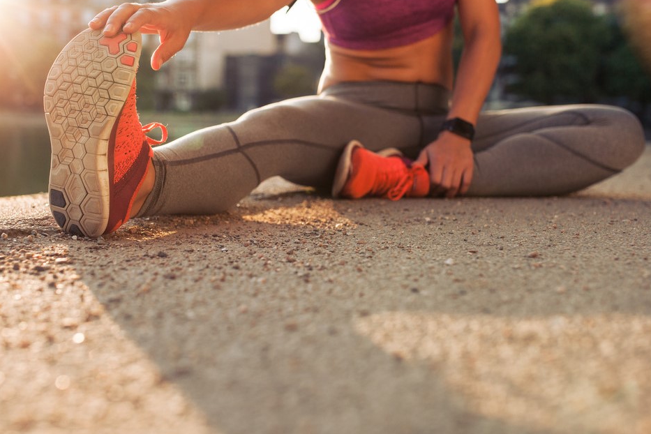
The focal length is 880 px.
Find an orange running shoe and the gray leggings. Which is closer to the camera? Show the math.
Orange running shoe: at (96, 133), depth: about 108.3 cm
Gray leggings: at (386, 125), depth: about 156.2 cm
Compare the depths: 108.3 < 156.2
Answer: orange running shoe
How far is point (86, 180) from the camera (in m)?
1.09
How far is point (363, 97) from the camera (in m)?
1.58
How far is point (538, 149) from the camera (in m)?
1.55
